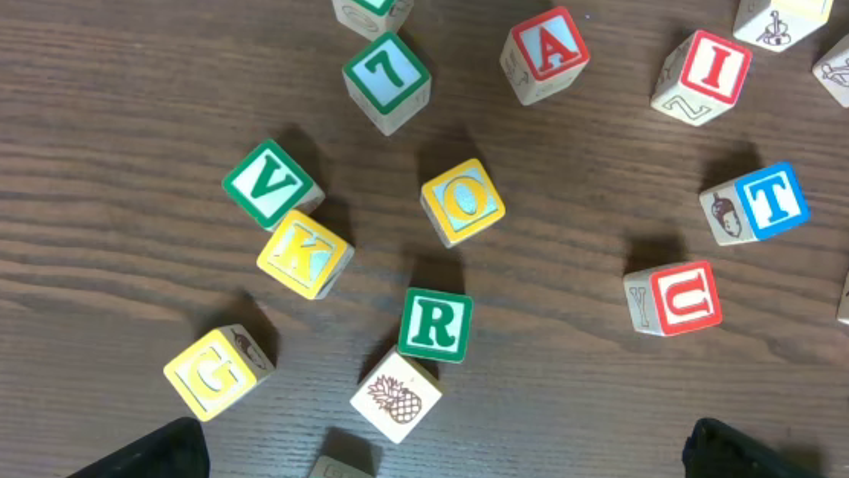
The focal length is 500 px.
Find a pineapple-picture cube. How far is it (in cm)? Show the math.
Pixel: (399, 393)
Edges: (371, 423), (421, 367)
Apparent span = √((421 - 371)² + (423 - 367)²) = 75 px
Actual span ≈ 3.3 cm
Distance = focal length × actual span / apparent span = 500 × 3.3 / 75 = 22.0 cm
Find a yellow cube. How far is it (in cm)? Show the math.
Pixel: (304, 257)
Edges: (285, 285), (323, 228)
Apparent span = √((323 - 285)² + (285 - 228)²) = 69 px
Actual span ≈ 3.0 cm
Distance = focal length × actual span / apparent span = 500 × 3.0 / 69 = 21.7 cm
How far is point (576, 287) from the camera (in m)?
0.26
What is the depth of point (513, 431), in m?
0.25
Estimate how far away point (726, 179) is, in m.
0.26
